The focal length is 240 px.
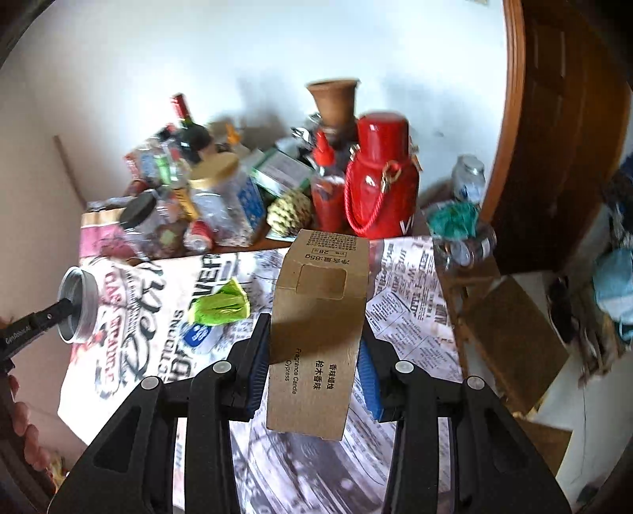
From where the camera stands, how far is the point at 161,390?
0.063 m

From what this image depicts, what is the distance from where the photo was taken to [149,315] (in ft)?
1.193

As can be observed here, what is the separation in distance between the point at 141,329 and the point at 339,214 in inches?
16.05

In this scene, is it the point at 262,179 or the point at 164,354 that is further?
the point at 262,179

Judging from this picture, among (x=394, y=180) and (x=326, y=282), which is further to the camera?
(x=394, y=180)

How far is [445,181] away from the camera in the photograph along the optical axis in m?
0.629

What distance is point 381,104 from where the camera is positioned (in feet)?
1.623

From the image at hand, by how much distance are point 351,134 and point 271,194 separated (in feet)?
0.652

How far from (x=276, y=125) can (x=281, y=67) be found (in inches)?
6.29

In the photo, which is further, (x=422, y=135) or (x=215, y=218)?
(x=422, y=135)

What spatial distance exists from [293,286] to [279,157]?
0.432 m

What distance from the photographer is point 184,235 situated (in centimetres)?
44.6

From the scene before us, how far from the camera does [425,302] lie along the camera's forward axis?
293 millimetres

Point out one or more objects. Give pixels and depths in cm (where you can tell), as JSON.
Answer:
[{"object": "red flask", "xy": [380, 178], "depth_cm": 28.8}, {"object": "clay pot", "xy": [334, 101], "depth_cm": 31.3}, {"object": "wooden door", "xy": [562, 119]}, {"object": "crumpled green wrapper", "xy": [220, 305], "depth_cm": 32.7}, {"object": "brown cardboard candle box", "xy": [317, 328], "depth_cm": 9.8}]

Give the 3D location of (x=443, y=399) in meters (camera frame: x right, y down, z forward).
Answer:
(0.044, 0.046, 0.062)

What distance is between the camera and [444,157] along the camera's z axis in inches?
22.65

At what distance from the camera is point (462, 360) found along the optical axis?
0.772 ft

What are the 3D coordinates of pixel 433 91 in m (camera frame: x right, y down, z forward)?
(0.310, -0.426, 0.442)
